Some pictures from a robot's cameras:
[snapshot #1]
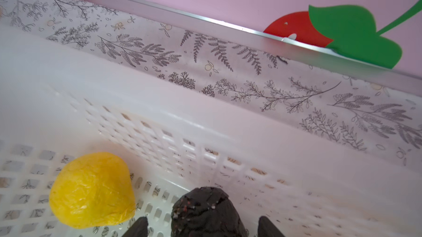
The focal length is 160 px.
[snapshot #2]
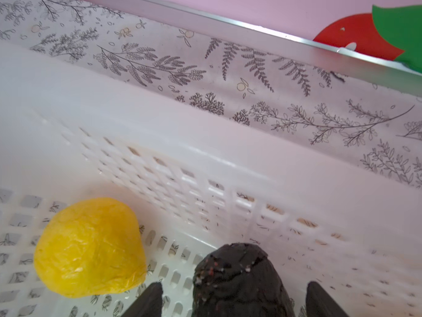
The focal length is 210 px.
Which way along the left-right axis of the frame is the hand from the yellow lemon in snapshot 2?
Right.
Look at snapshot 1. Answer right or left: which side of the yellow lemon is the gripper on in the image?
Right.
